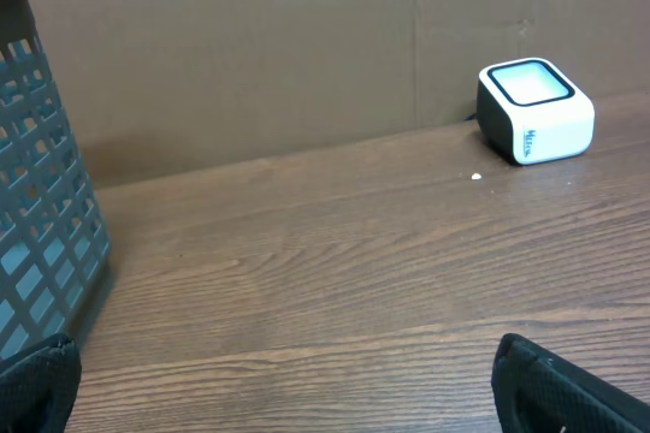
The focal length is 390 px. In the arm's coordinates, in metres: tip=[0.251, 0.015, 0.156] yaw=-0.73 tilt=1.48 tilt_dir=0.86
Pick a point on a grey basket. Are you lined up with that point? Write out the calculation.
Grey basket: at (3, 238)
Going straight down, the gripper lands: below the picture
Error right in the picture ≈ -0.187 m
Error up in the picture ≈ 0.140 m
Picture right, in the arm's axes = (cos(yaw), sin(yaw)) = (cos(-0.73), sin(-0.73)) = (0.745, -0.667)
Picture up, in the arm's axes = (-sin(yaw), cos(yaw)) = (0.667, 0.745)
Move = error right × picture right + error up × picture up = -0.187 × (0.745, -0.667) + 0.140 × (0.667, 0.745) = (-0.046, 0.229) m
Goal = tip + move = (0.251, 0.015) + (-0.046, 0.229) = (0.205, 0.244) m
Length of the move = √((-0.046)² + 0.229²) = 0.234 m
Lined up (within 0.02 m)? 0.234 ≥ 0.02, so no
